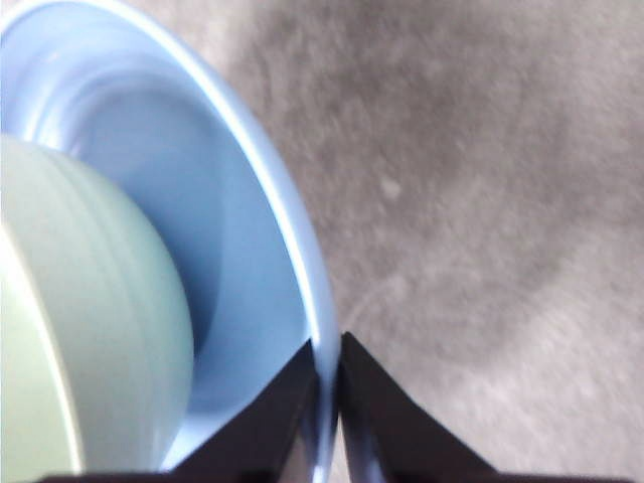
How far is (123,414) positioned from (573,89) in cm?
17.4

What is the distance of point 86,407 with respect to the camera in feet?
0.33

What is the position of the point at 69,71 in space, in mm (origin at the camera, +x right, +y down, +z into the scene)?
(-97, -63, 170)

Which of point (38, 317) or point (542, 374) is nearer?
point (38, 317)

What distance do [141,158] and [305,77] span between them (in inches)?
3.83

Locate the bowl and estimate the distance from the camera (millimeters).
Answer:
(90,333), 103 millimeters

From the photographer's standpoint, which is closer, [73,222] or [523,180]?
[73,222]

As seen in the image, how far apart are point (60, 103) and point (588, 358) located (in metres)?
0.22

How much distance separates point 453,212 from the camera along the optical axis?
185 mm

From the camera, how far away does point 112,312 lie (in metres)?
0.11

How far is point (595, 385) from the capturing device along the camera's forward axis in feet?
0.53

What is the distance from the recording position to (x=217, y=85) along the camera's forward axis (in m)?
0.12

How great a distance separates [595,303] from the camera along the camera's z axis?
0.525ft

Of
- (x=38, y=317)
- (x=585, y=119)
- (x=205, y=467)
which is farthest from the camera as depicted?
(x=585, y=119)

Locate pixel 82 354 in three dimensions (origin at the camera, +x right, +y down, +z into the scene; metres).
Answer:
(-0.054, 0.025, 0.100)

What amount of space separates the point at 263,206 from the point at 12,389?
0.13 m

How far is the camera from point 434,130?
0.19m

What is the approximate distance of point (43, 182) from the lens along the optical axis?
0.11m
